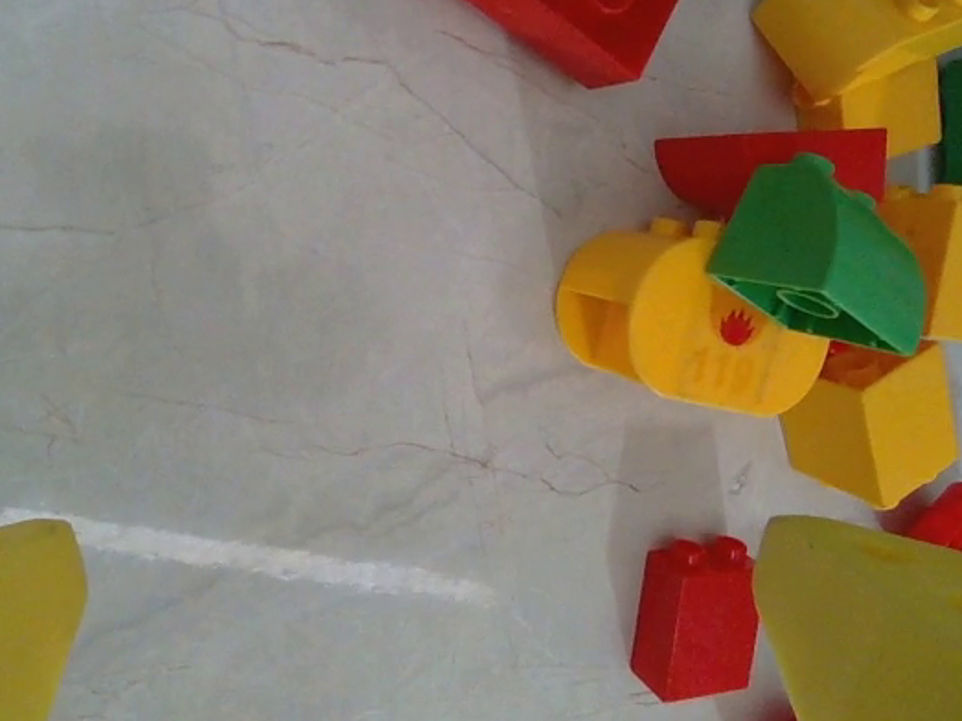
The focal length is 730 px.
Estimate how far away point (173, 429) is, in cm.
15.9
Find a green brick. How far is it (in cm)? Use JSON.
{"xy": [804, 252], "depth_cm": 14.4}
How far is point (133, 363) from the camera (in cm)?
15.4
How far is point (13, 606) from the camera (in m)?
0.08
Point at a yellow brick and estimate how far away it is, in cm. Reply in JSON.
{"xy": [878, 6], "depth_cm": 18.1}
